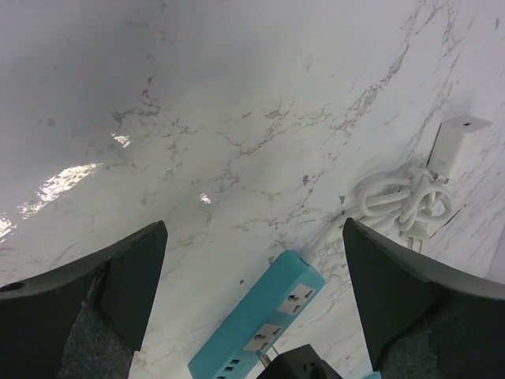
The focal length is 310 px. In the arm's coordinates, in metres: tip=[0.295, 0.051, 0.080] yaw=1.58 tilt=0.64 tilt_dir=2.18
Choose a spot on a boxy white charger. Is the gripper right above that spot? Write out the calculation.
Boxy white charger: at (454, 147)
Where the gripper would land: (196, 171)
Error right in the picture ≈ 0.279 m
Error up in the picture ≈ -0.038 m (measured parallel to the ground, though from here the point appears above the landing spot)
Picture right, in the arm's axes = (cos(yaw), sin(yaw)) = (cos(1.58), sin(1.58)) = (-0.009, 1.000)
Picture up, in the arm's axes = (-sin(yaw), cos(yaw)) = (-1.000, -0.009)
Move = error right * picture right + error up * picture up = 0.279 * (-0.009, 1.000) + (-0.038) * (-1.000, -0.009) = (0.035, 0.279) m
Goal = tip + move = (0.295, 0.051) + (0.035, 0.279) = (0.330, 0.330) m
Length of the move = sqrt(0.035^2 + 0.279^2) = 0.281 m
Lined up (within 0.02 m)? 0.281 >= 0.02, so no
